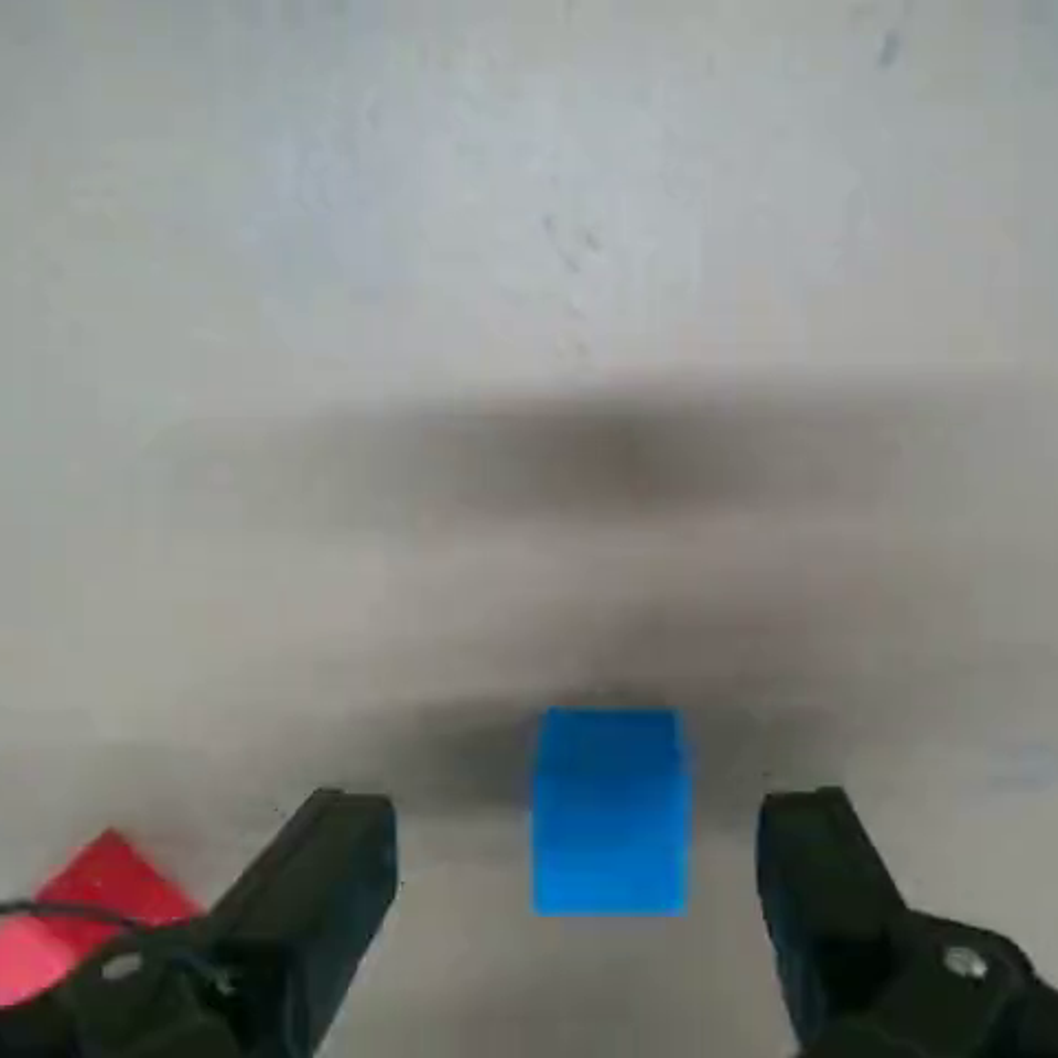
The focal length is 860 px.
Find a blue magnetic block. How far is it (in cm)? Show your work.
Pixel: (613, 770)
Opposite edges: (611, 713), (611, 913)
Apparent span = 913 - 713 = 200 px
True span ≈ 4.6 cm
Distance = focal length × true span / apparent span = 860 × 4.6 / 200 = 19.8 cm
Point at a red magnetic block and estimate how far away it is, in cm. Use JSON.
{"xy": [25, 953], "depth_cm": 19.0}
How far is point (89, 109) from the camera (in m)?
0.182
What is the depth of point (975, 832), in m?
0.233
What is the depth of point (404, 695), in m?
0.217
